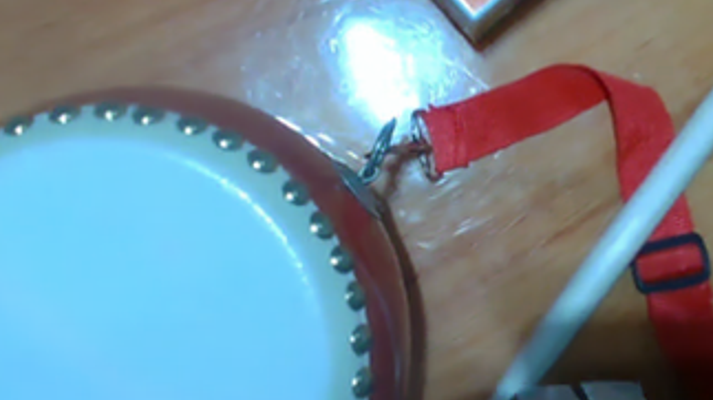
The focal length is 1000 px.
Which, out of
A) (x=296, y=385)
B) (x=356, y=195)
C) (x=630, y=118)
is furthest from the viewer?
(x=630, y=118)

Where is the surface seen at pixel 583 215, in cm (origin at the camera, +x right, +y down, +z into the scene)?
(9.3, 0.6, 40.3)

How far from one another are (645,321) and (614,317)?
0.012m

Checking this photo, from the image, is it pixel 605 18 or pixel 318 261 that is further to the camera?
pixel 605 18

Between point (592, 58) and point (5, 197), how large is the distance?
0.754ft

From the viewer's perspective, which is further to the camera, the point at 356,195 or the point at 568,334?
the point at 568,334

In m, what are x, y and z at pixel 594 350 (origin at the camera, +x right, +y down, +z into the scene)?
(0.097, 0.061, 0.403)

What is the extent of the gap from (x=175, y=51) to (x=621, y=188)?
192 millimetres

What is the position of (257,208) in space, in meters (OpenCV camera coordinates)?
(-0.030, 0.003, 0.301)

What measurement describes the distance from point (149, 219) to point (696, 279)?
0.713ft

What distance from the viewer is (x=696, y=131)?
388mm

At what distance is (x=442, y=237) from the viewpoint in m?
0.408

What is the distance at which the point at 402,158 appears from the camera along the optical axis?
40.9cm

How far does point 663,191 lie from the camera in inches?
15.30

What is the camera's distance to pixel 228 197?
301 millimetres

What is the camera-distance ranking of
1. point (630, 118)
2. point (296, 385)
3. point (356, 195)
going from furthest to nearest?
point (630, 118) > point (356, 195) > point (296, 385)

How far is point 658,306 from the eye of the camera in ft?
1.304

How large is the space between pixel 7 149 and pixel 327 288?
0.347 feet

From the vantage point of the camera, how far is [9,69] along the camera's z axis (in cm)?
42.4

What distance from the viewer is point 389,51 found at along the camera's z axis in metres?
0.409

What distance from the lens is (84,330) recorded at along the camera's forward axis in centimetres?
30.3
